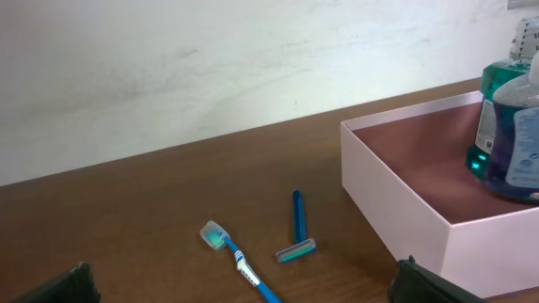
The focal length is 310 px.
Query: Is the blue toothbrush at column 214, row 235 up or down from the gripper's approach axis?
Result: down
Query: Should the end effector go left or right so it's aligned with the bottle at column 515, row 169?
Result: right
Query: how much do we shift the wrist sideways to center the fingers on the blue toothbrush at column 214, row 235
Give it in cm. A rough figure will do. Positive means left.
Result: 4
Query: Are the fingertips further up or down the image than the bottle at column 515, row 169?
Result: down
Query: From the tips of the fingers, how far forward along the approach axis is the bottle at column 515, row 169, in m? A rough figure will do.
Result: 0.18
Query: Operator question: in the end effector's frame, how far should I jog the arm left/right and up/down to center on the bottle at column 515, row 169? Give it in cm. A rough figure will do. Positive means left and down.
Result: (-25, 5)
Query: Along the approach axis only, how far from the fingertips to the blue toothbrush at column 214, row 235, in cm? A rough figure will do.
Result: 21
